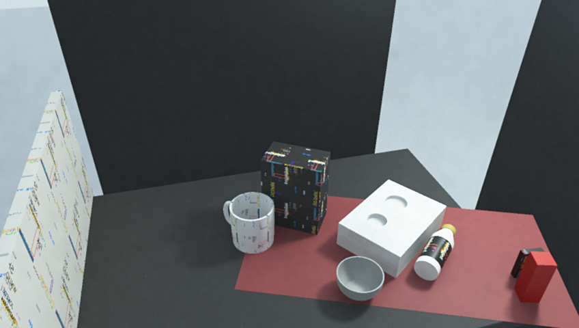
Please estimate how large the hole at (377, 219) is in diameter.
41 mm

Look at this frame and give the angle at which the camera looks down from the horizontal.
35°

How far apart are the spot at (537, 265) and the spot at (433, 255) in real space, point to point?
175 mm

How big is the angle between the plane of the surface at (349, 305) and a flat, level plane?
1°

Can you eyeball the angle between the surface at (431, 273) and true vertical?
0°

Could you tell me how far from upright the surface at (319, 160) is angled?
90°

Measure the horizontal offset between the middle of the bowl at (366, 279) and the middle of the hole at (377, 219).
142 mm

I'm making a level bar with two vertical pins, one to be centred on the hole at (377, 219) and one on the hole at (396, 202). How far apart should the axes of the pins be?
77 mm

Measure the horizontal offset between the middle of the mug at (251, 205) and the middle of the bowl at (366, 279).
248 mm

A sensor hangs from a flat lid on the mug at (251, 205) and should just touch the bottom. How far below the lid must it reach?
83 mm

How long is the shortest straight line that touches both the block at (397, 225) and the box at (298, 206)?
46 mm

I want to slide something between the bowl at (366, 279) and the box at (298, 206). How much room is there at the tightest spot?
119 mm

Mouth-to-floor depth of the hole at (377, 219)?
13 mm

